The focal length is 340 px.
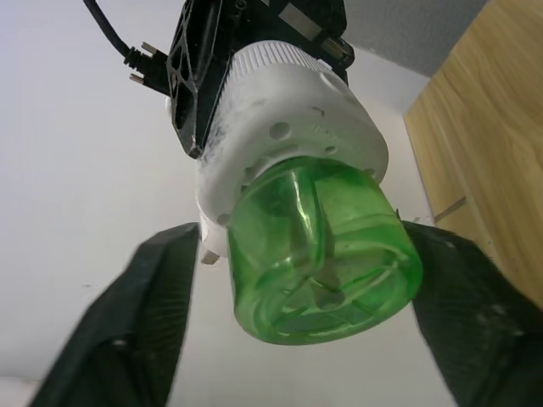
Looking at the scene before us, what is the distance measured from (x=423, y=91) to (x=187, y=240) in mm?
537

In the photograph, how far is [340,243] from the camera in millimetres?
72

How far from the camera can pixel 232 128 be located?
0.290ft

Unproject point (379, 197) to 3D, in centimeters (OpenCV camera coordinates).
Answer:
(2.8, -0.1, 8.5)

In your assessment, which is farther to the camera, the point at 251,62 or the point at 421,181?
the point at 421,181

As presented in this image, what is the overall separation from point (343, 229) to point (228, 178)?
0.114ft

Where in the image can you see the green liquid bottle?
(327, 242)

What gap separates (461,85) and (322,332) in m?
0.449

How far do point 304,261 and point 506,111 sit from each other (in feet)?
1.194

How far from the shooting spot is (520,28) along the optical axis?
0.352 m

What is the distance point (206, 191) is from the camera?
0.309 ft

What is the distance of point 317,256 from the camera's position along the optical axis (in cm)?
7.1

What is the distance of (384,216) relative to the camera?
0.257 feet

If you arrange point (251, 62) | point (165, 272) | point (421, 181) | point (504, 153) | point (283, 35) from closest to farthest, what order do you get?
point (165, 272) → point (251, 62) → point (283, 35) → point (504, 153) → point (421, 181)

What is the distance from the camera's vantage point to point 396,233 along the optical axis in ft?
0.248

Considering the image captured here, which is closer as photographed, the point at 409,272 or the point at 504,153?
the point at 409,272

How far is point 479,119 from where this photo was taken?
0.372 metres

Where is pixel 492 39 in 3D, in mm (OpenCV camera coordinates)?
(262, -189, 392)
